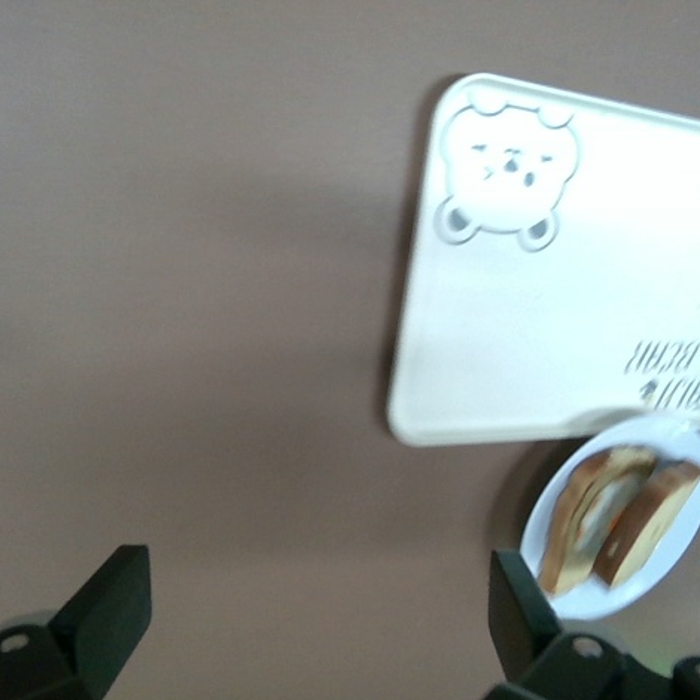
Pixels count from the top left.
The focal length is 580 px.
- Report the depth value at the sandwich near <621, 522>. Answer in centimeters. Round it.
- Its depth is about 51 cm.
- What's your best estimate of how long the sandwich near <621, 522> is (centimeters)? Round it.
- Approximately 13 cm.
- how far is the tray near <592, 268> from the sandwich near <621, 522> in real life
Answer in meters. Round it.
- Just about 0.22 m.
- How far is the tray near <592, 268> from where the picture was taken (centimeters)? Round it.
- 47 cm or so.
